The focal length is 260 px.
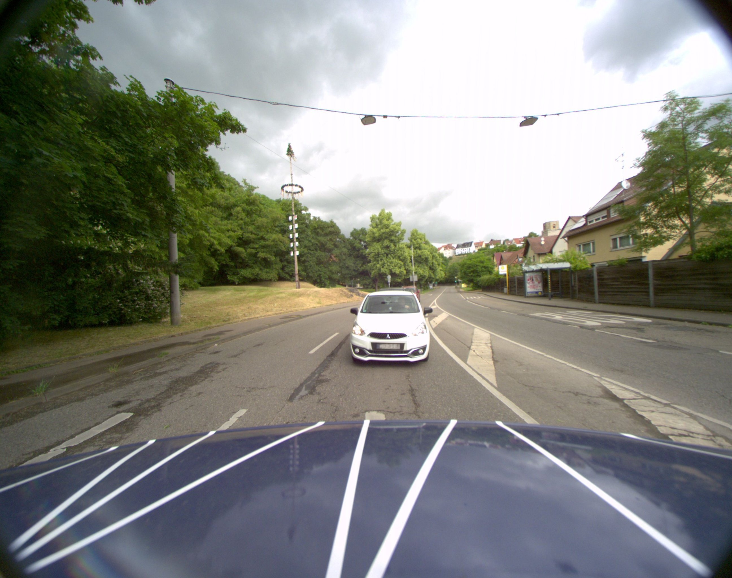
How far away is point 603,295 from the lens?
14.0 metres

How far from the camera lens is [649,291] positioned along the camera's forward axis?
11505 mm

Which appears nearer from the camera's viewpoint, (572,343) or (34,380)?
(34,380)

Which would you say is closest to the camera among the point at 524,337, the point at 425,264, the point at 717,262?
the point at 524,337

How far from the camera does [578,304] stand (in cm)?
1521

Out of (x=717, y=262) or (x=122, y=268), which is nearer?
(x=122, y=268)

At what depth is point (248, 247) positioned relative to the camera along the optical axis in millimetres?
36691

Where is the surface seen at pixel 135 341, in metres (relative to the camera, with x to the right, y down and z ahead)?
(-7.44, 1.61, 8.24)

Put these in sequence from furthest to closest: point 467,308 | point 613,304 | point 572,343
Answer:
point 467,308, point 613,304, point 572,343

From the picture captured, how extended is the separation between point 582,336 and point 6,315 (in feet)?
48.9

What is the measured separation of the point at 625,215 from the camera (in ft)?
38.3

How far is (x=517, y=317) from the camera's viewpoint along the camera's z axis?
13087 mm

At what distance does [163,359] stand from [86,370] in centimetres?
146

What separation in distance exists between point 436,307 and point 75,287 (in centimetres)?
1833

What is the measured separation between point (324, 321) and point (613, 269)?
597 inches

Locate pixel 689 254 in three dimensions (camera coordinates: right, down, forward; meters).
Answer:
(12.35, -1.43, 9.85)

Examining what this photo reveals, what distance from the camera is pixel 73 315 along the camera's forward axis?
719 centimetres

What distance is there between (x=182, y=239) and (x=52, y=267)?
10.1 feet

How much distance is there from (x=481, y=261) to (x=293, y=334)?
152 feet

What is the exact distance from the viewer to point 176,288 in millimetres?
10119

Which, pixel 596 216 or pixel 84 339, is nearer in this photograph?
pixel 84 339

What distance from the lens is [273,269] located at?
1583 inches

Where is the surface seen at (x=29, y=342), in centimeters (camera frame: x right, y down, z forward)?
(-870, 130, 662)
